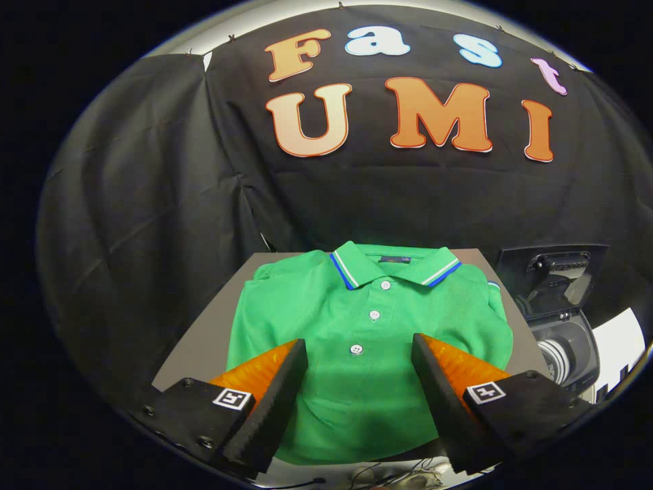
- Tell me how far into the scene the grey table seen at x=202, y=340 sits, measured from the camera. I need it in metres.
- Roughly 0.207m
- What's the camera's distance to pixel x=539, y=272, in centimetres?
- Roughly 27.9cm
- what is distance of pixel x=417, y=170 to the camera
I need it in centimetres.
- Roughly 70.8cm
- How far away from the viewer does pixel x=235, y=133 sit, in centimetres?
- Roughly 75.6cm
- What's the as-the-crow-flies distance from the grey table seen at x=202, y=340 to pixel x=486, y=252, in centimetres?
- Roughly 102.3cm
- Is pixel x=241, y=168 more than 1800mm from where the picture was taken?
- No
